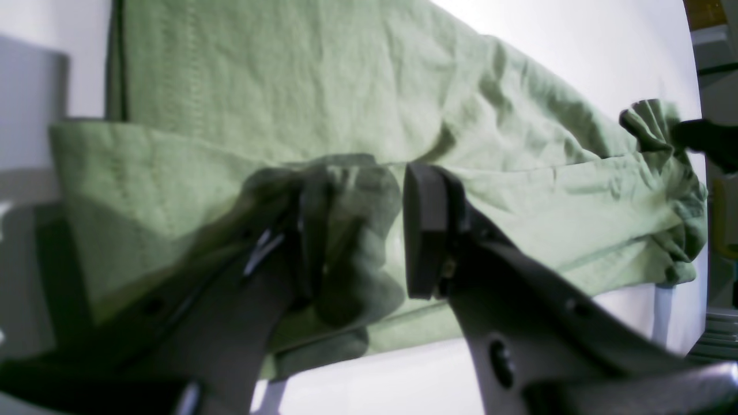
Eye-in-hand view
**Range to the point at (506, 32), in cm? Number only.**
24.1

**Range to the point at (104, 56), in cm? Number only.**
9.9

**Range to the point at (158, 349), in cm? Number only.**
5.3

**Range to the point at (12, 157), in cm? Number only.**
9.0

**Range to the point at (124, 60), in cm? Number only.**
9.8

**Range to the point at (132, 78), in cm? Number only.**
9.8

